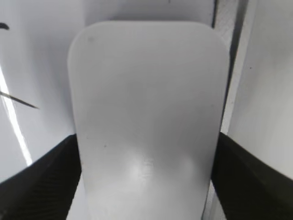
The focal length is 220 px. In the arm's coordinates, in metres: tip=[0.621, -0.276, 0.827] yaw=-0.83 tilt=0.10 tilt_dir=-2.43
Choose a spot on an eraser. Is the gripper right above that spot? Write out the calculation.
Eraser: at (146, 105)
Going straight down, the gripper lands at: (145, 148)
Error right in the image ≈ 0.000 m
Error up in the image ≈ 0.034 m
Image right, in the arm's axes = (cos(yaw), sin(yaw)) = (cos(-0.83), sin(-0.83)) = (0.675, -0.738)
Image up, in the arm's axes = (-sin(yaw), cos(yaw)) = (0.738, 0.675)
Move = error right * image right + error up * image up = 0.000 * (0.675, -0.738) + 0.034 * (0.738, 0.675) = (0.025, 0.023) m
Target = tip + move = (0.621, -0.276) + (0.025, 0.023) = (0.646, -0.253) m
Length of the move = sqrt(0.025^2 + 0.023^2) = 0.034 m
Lined up (within 0.02 m)? 0.034 >= 0.02, so no
